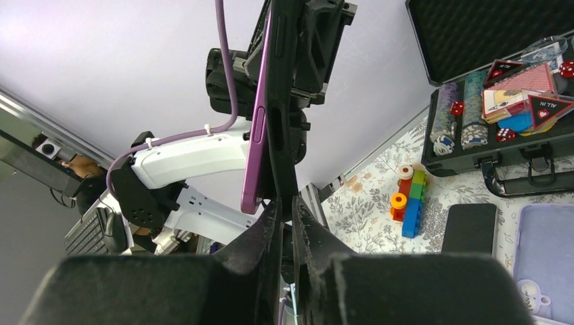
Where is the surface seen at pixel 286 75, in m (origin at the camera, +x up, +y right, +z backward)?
(0.041, -0.001, -0.132)

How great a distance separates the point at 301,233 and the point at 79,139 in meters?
0.82

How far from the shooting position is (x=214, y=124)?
2.435 feet

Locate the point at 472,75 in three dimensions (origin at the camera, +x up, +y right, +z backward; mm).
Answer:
(170, 345, -547)

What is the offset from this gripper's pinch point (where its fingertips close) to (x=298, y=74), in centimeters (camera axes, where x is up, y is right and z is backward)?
(8.2, 0.7, -5.5)

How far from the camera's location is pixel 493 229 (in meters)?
0.42

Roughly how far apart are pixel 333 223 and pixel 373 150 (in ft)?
0.74

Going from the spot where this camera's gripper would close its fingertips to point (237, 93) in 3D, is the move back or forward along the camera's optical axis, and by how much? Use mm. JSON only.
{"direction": "forward", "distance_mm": 170}

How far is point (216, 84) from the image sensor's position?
1.030 feet

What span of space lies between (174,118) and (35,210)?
1876mm

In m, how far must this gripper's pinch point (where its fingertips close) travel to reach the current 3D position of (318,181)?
0.73

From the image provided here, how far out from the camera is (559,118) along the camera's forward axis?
1.324 ft

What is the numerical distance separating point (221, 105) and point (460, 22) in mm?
536

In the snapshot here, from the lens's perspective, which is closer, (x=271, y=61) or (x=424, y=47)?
(x=271, y=61)

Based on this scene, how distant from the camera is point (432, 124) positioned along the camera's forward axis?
565 millimetres

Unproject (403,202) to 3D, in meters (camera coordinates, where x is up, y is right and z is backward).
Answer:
(-0.063, 0.198, -0.512)

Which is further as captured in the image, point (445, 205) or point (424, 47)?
point (424, 47)

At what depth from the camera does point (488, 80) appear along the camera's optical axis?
51.2 cm

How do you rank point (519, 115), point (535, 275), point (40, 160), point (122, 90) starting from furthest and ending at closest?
point (122, 90) → point (40, 160) → point (519, 115) → point (535, 275)

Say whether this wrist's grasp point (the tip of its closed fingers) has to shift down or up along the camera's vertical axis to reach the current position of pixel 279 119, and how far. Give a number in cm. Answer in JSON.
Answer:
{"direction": "up", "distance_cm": 4.0}

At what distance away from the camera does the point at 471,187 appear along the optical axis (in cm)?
49.0

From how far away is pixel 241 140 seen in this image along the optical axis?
14.29 inches

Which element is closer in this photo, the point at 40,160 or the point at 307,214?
the point at 307,214

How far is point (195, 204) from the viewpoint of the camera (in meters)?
0.48

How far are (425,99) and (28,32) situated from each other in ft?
3.02

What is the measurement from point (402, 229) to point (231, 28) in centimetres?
54.1

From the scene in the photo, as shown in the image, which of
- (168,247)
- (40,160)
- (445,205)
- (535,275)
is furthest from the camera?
(168,247)
